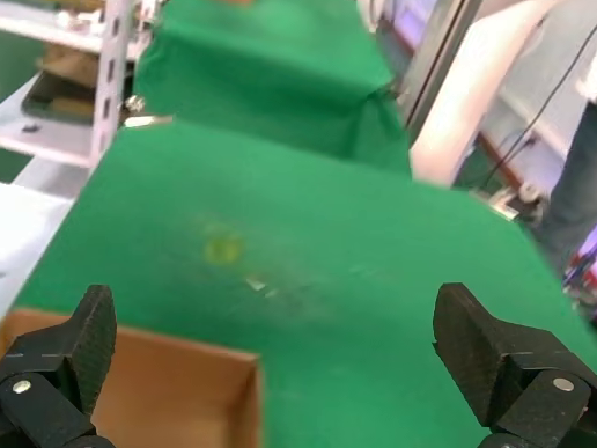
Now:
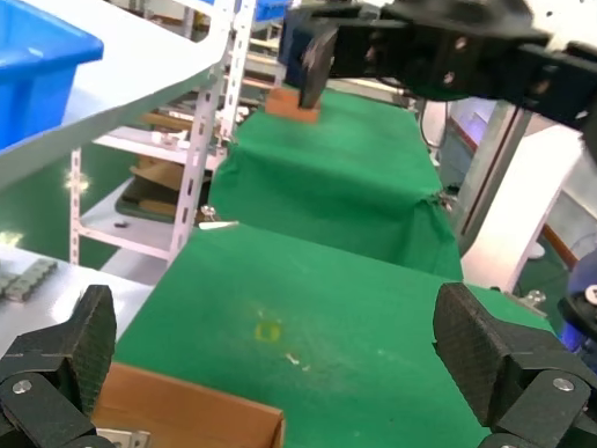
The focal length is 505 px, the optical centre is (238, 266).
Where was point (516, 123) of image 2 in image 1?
[466, 5]
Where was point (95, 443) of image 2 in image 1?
on the gripper
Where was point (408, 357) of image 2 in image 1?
[385, 271]
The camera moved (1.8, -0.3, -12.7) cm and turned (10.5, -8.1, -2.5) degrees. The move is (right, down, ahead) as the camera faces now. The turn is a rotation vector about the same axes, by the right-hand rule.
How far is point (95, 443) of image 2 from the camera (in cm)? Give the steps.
Same point in image 1: it moves with the camera, so can't triangulate
Depth by eye: about 9.0 cm
